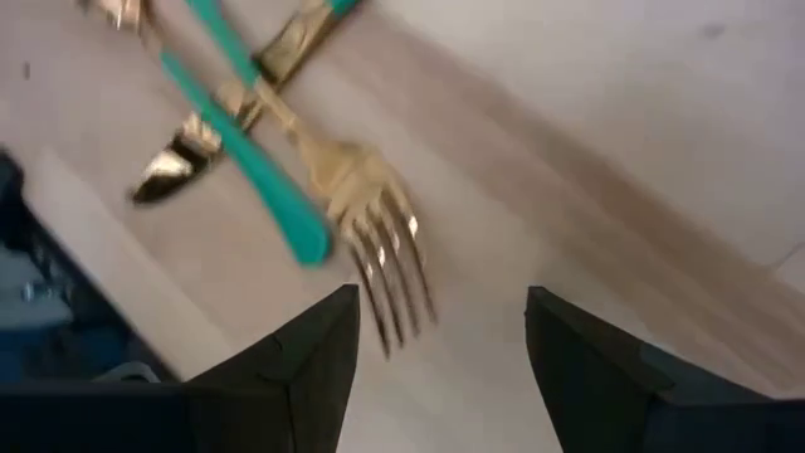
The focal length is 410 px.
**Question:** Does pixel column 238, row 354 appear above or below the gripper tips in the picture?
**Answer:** Below

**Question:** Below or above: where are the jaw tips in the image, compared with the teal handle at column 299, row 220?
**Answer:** Below

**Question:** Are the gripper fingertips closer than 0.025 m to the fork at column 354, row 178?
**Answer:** No

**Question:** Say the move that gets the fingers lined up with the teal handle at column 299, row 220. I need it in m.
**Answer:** Left 0.047 m, up 0.009 m

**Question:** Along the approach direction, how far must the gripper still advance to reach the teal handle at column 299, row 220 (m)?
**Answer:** 0.037 m

